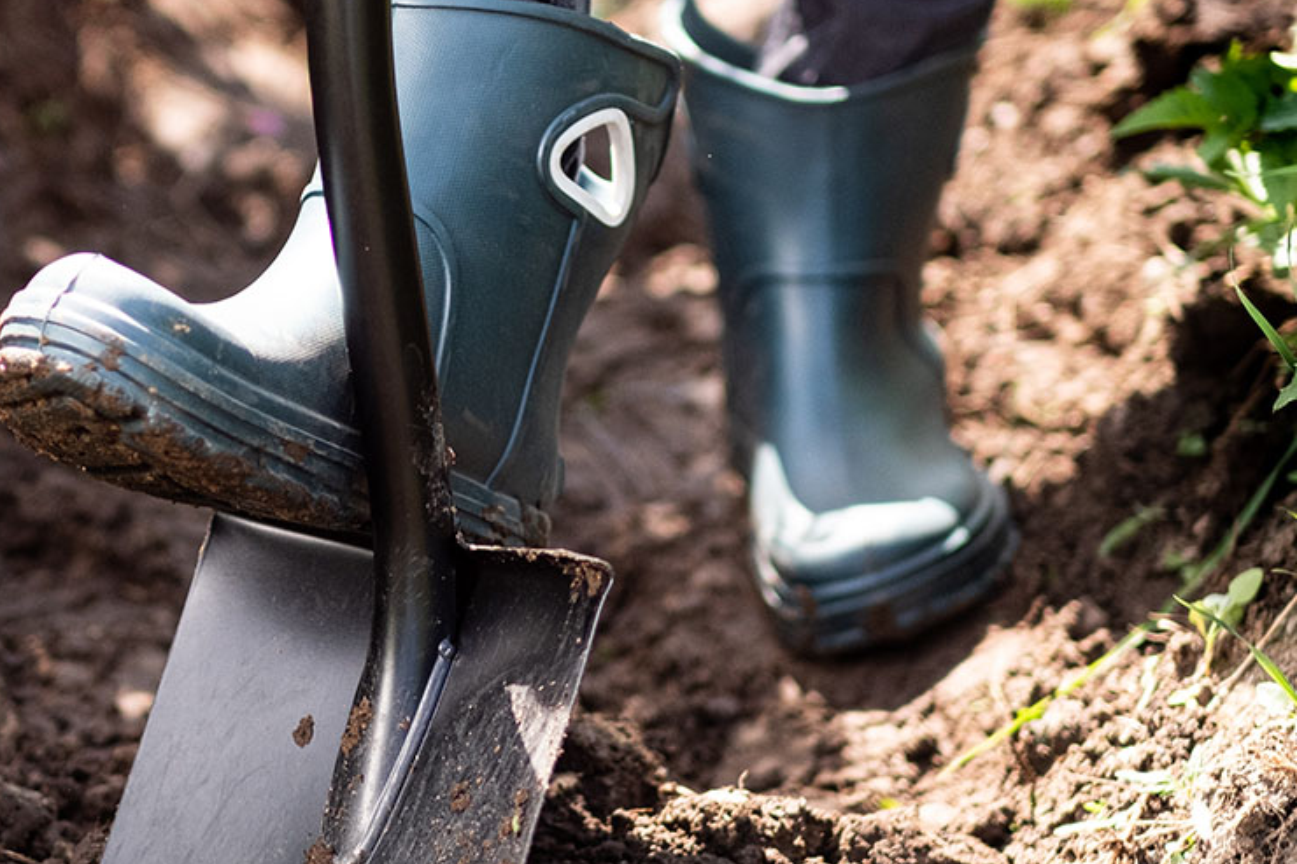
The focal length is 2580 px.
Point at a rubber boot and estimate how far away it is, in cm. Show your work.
Position in the image: (284, 328)
Endpoints: (90, 470), (673, 102)
Size in pixels = √((673 - 90)² + (470 - 102)²) = 689 px
Actual size ≈ 30.3 cm
Depth = focal length × actual size / size in pixels = 2580 × 30.3 / 689 = 113.5 cm
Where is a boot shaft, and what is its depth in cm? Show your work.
Position in the image: (521, 204)
Endpoints: (503, 488), (531, 4)
Size in pixels = √((531 - 503)² + (488 - 4)²) = 485 px
Actual size ≈ 21.4 cm
Depth = focal length × actual size / size in pixels = 2580 × 21.4 / 485 = 113.8 cm
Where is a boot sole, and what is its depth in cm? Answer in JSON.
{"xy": [193, 426], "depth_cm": 103.4}
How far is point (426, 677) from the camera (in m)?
1.101
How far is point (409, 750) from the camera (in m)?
1.086
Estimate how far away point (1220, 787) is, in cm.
107.6
